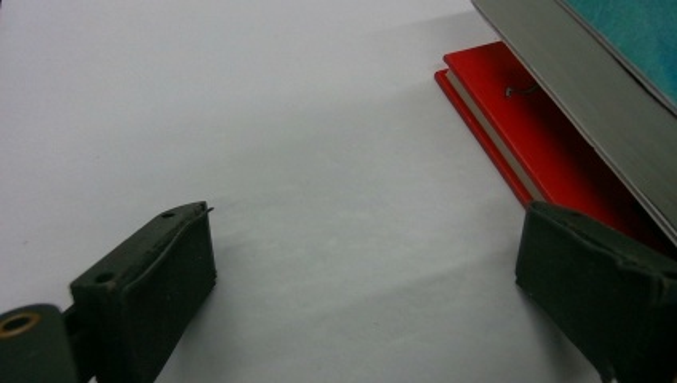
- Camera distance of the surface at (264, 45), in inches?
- 5.7in
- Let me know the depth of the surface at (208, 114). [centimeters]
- 12.6cm
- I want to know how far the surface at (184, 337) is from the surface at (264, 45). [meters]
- 0.113m
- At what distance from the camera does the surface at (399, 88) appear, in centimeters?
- 13.3cm
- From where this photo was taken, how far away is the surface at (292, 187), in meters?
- 0.112m
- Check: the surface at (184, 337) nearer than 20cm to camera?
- yes
